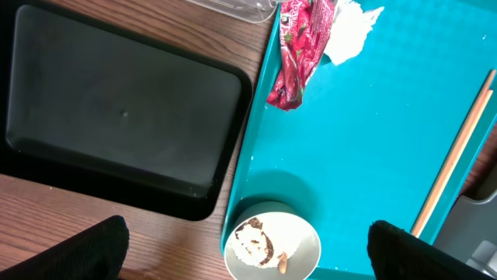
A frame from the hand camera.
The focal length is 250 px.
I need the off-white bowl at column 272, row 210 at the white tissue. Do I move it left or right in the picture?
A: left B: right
B: right
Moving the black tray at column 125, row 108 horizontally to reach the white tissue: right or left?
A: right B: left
A: right
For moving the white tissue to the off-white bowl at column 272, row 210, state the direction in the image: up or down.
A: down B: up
A: down
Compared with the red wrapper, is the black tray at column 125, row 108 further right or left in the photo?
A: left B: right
A: left
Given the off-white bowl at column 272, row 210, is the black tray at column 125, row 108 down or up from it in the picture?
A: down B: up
B: up
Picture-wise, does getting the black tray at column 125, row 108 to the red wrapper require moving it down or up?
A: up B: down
A: up
